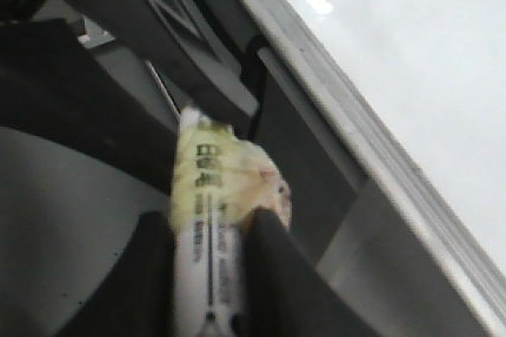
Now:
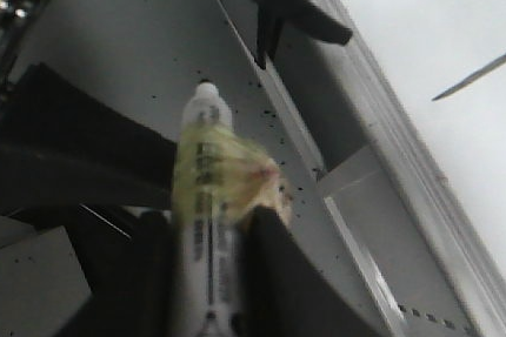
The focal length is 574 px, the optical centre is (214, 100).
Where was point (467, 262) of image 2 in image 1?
[448, 239]
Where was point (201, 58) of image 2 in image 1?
hidden
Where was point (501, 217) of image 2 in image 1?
[471, 194]
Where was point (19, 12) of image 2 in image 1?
moved
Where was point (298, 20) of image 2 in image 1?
moved
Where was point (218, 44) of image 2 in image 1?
hidden
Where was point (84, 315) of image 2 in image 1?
on the gripper
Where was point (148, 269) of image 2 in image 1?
on the gripper
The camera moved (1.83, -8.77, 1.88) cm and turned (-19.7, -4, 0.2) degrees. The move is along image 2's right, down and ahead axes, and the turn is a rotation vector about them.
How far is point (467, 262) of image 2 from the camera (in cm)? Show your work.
Same point in image 1: (448, 239)
Lens distortion: small
With the camera's turn undone = (448, 239) rotated by (19.7, 4, -0.2) degrees = (491, 39)
Parallax in y = 39 − 262 = -223 px
Pixels from centre = 39 − 100 = -61 px
Depth = (focal length × move down − pixels from centre × move ahead) ÷ parallax = (574 × (-8.77) − (-61) × 1.88) ÷ (-223) = (-5033.98 − (-114.68)) ÷ (-223) = -4919.3 ÷ (-223) = 22.1 cm
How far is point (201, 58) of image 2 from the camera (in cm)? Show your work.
Same point in image 1: hidden, so can't triangulate
Estimated depth ≈ 117.8 cm
